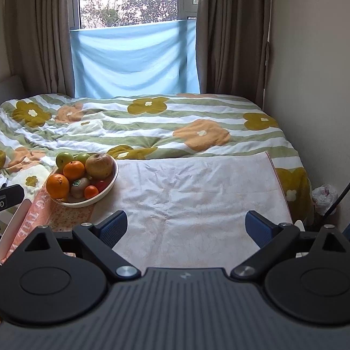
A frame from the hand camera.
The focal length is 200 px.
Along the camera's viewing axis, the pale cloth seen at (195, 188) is 18.8 in out.
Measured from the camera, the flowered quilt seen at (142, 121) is 43.6 in away.
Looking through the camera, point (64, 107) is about 51.1 in away.
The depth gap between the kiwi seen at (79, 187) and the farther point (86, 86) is 45.2 in.
